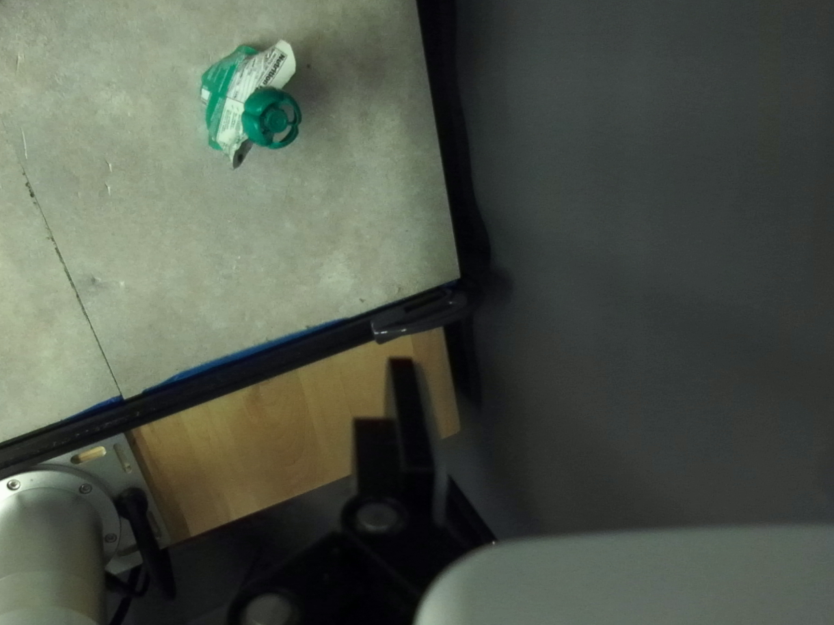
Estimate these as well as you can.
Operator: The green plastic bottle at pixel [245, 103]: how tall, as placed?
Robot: 155 millimeters.
